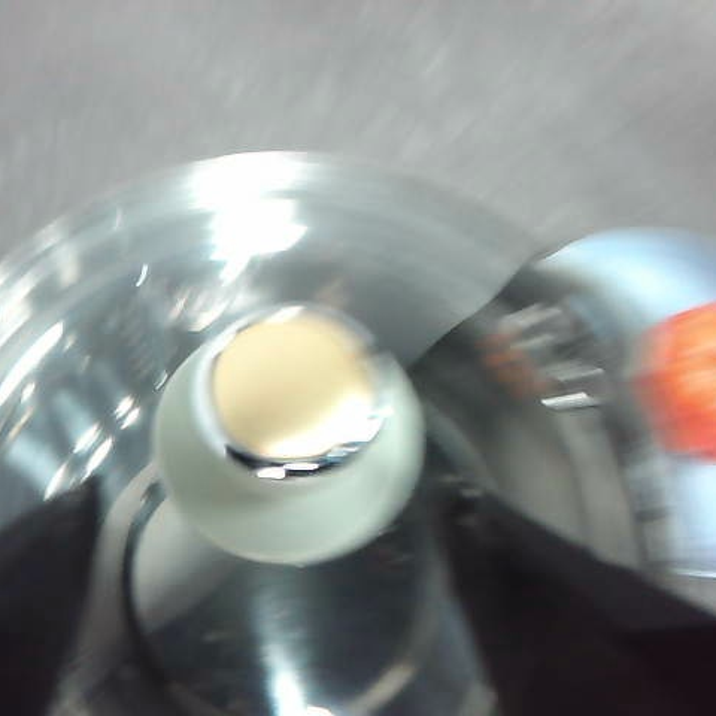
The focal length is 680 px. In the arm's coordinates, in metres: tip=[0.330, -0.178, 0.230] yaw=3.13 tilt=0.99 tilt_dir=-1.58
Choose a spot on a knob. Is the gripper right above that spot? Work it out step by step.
Knob: pixel (290, 433)
Going straight down, the gripper lands at: (273, 702)
Gap right in the picture: about 0.006 m
Gap up in the picture: about 0.028 m
Picture right, in the arm's axes = (cos(yaw), sin(yaw)) = (cos(3.13), sin(3.13)) = (-1.000, 0.012)
Picture up, in the arm's axes = (-sin(yaw), cos(yaw)) = (-0.012, -1.000)
Move = gap right * picture right + gap up * picture up = 0.006 * (-1.000, 0.012) + 0.028 * (-0.012, -1.000) = (-0.006, -0.028) m
New position = tip + move = (0.330, -0.178) + (-0.006, -0.028) = (0.324, -0.206) m
Length of the move = sqrt((-0.006)^2 + (-0.028)^2) = 0.029 m
Lined up (within 0.02 m)? 0.029 >= 0.02, so no
